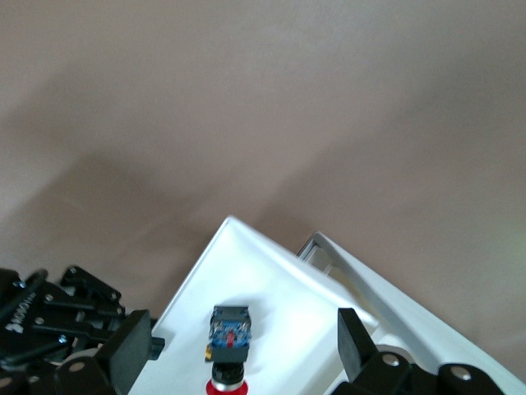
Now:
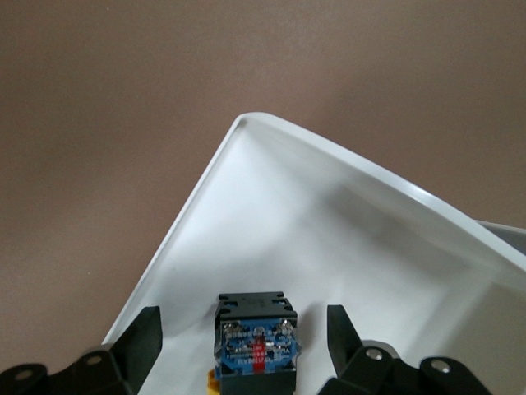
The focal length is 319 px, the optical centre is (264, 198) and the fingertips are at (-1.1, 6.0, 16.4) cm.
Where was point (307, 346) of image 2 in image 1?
[256, 337]
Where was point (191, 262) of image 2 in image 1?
[199, 290]
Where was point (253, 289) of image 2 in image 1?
[232, 304]
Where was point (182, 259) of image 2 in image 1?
[195, 288]
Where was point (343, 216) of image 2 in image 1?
[276, 273]
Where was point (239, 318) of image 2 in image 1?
[222, 320]
